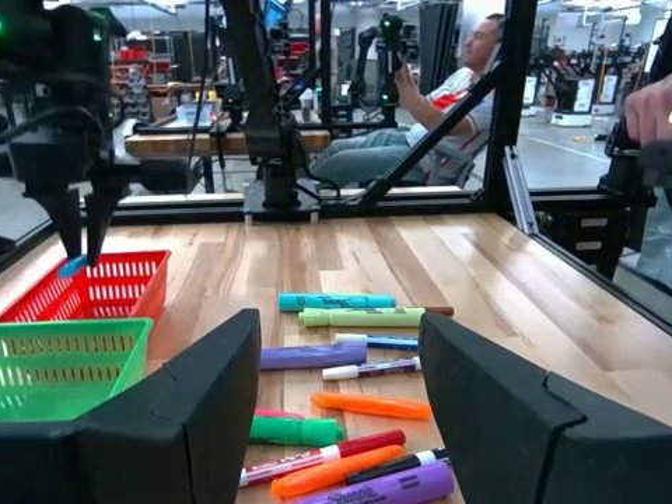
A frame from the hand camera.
The camera sees the point at (x=576, y=83) at a depth of 427.8 cm.
The extra depth of the point at (x=550, y=93) over the point at (x=466, y=352) is 424.2 cm.
Comparing the point at (x=45, y=102) with the point at (x=630, y=198), the object at greater depth is the point at (x=630, y=198).
The distance from the camera to the point at (x=28, y=356) is 33.8 cm.
Along the camera's viewing axis, the point at (x=598, y=79) is 425.6 cm out.
The estimated distance from the point at (x=598, y=79) to the point at (x=550, y=93) is 40.8 cm.
The estimated distance from the point at (x=28, y=356) to the point at (x=466, y=352) is 37.2 cm.
